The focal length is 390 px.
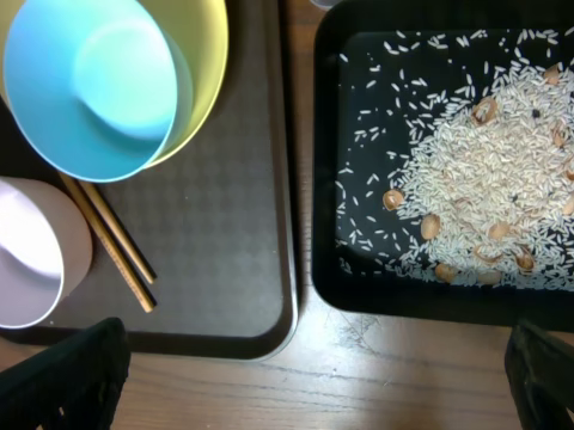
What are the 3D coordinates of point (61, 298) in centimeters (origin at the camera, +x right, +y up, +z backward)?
(-16.5, -6.1, -29.5)

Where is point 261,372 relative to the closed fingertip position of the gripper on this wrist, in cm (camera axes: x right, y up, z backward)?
(-2.7, -9.7, -23.0)

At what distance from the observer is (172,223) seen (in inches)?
12.17

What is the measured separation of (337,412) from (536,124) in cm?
26.1

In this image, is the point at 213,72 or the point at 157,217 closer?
the point at 213,72

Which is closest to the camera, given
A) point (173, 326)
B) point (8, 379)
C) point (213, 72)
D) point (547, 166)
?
point (8, 379)

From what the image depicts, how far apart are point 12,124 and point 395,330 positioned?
0.343m

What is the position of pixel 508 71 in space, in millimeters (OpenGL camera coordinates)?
(135, 88, -226)

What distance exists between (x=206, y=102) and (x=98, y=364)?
21.1 cm

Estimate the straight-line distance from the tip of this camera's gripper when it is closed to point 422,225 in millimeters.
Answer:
189

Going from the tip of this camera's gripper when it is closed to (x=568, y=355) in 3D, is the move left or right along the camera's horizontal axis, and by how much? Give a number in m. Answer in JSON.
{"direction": "right", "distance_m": 0.050}

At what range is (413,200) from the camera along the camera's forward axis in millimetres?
259

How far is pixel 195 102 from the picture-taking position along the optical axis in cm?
26.8

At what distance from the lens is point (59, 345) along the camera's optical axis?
81 millimetres

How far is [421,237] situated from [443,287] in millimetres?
39

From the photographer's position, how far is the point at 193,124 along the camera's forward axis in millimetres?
268

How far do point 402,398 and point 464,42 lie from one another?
261 millimetres

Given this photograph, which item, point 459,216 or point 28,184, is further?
point 28,184

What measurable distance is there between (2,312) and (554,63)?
43.1 centimetres

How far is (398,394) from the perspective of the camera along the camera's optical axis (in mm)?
299

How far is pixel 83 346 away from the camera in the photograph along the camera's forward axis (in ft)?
0.270

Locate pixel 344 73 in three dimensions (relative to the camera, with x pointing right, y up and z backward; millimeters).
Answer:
(38, 93, -252)

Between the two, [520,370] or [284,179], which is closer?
[520,370]

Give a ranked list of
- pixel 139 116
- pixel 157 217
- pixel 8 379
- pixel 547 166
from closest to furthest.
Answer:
pixel 8 379 → pixel 547 166 → pixel 139 116 → pixel 157 217

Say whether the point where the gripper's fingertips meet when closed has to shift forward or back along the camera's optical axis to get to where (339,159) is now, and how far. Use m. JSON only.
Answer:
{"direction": "forward", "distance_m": 0.170}

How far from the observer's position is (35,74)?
0.266m

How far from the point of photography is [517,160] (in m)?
0.232
